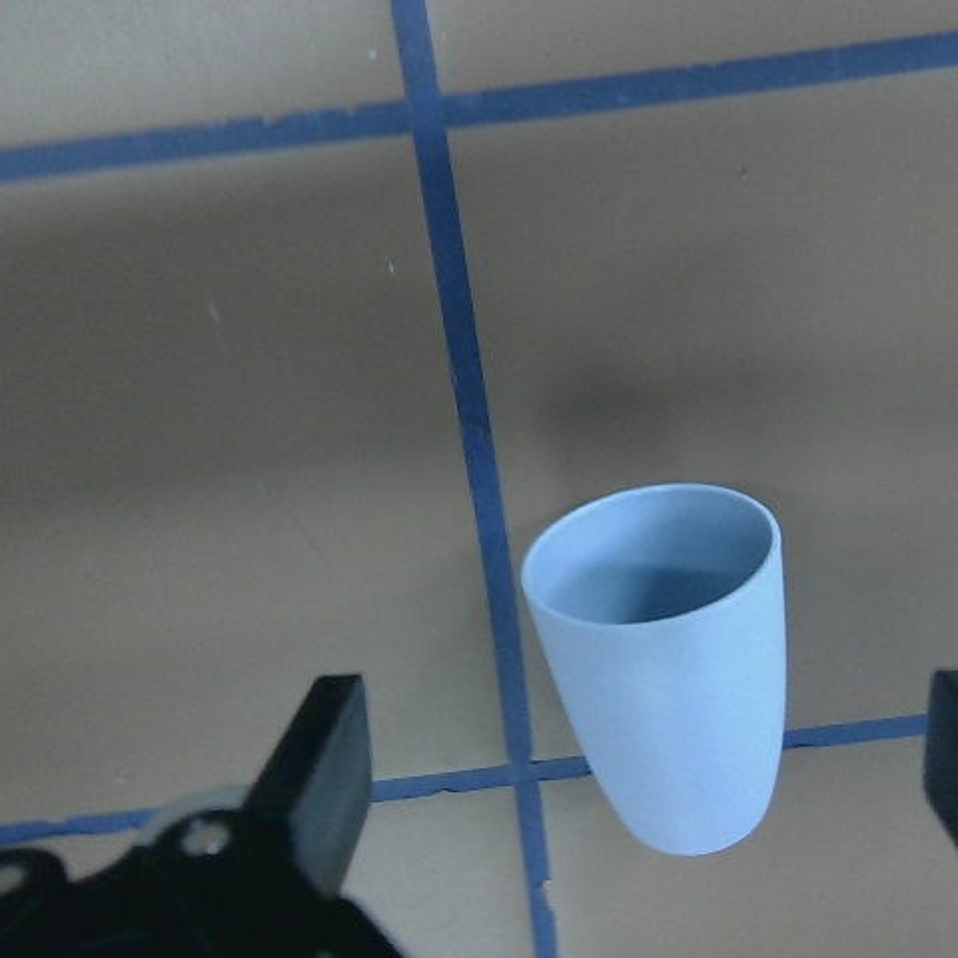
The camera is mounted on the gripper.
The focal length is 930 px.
**Looking at the image, is the cup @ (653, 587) situated on the gripper's left or right? Return JSON.**
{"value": "right"}

**With 9 cm more along my pointing direction, would I still be short of the cup? Return JSON.**
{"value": true}

